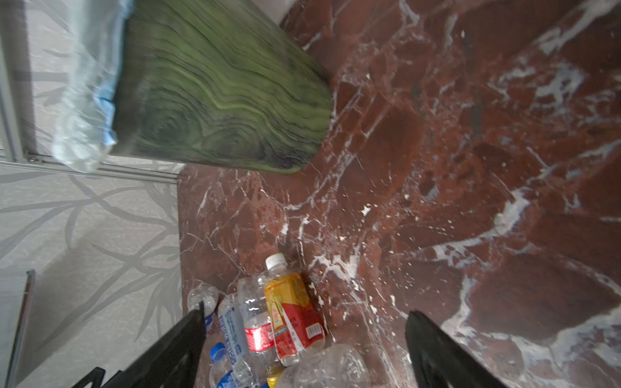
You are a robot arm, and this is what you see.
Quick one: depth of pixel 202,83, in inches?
Depth: 7.6 inches.
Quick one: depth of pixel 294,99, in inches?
Depth: 10.6 inches.
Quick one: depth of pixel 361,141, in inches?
Depth: 11.4 inches.
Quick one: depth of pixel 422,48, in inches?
Depth: 9.7 inches.
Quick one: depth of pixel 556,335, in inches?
Depth: 6.4 inches.
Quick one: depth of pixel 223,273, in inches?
Depth: 20.7 inches.
